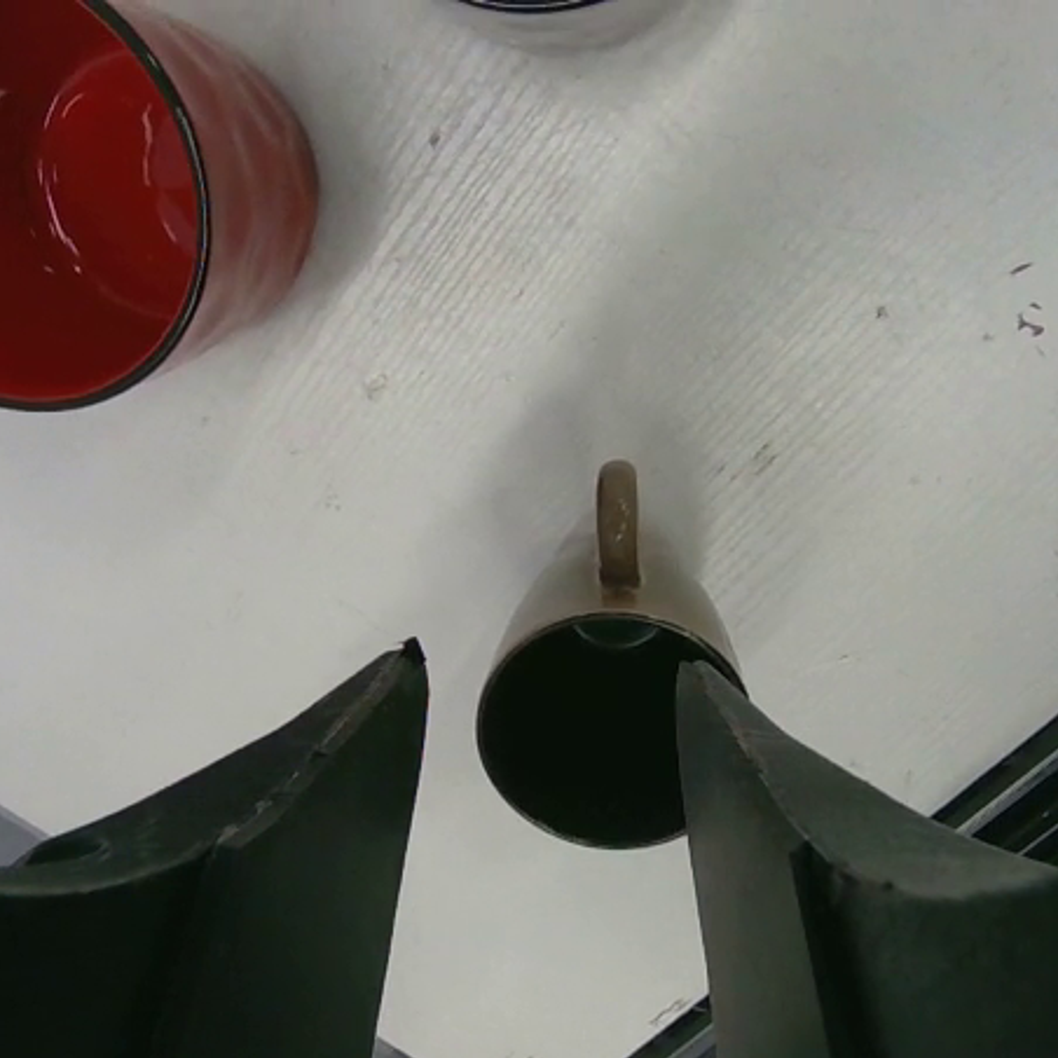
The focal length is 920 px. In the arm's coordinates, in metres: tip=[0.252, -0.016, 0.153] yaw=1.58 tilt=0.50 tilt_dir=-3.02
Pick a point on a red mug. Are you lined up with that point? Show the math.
Red mug: pixel (73, 188)
Going straight down, the gripper lands at: (595, 450)
Gap right in the picture ~ -0.144 m
Gap up in the picture ~ 0.075 m
Picture right, in the arm's axes = (cos(yaw), sin(yaw)) = (cos(1.58), sin(1.58)) = (-0.009, 1.000)
Picture up, in the arm's axes = (-sin(yaw), cos(yaw)) = (-1.000, -0.009)
Move = gap right * picture right + gap up * picture up = -0.144 * (-0.009, 1.000) + 0.075 * (-1.000, -0.009) = (-0.074, -0.145) m
Target = tip + move = (0.252, -0.016) + (-0.074, -0.145) = (0.178, -0.161) m
Length of the move = sqrt((-0.074)**2 + (-0.145)**2) = 0.163 m
Lined up (within 0.02 m)? 0.163 >= 0.02, so no
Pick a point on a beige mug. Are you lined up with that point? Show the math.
Beige mug: pixel (576, 747)
Going straight down, the gripper lands at: (595, 450)
Gap right in the picture ~ -0.001 m
Gap up in the picture ~ -0.070 m
Picture right, in the arm's axes = (cos(yaw), sin(yaw)) = (cos(1.58), sin(1.58)) = (-0.009, 1.000)
Picture up, in the arm's axes = (-sin(yaw), cos(yaw)) = (-1.000, -0.009)
Move = gap right * picture right + gap up * picture up = -0.001 * (-0.009, 1.000) + (-0.070) * (-1.000, -0.009) = (0.070, 0.000) m
Target = tip + move = (0.252, -0.016) + (0.070, 0.000) = (0.322, -0.016) m
Length of the move = sqrt(0.070**2 + 0.000**2) = 0.070 m
Lined up (within 0.02 m)? 0.070 >= 0.02, so no
